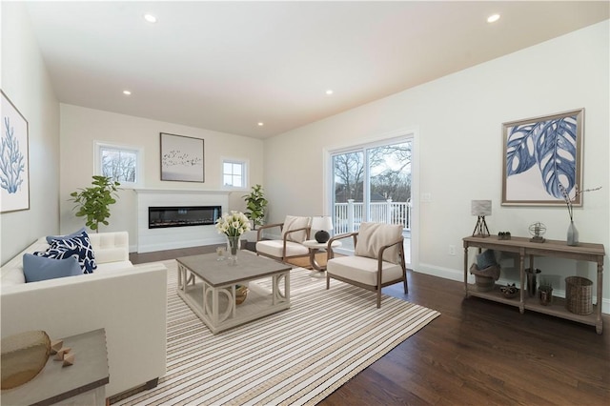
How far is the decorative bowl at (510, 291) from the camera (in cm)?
268.6
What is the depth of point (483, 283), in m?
2.836
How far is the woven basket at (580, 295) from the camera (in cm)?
226.2
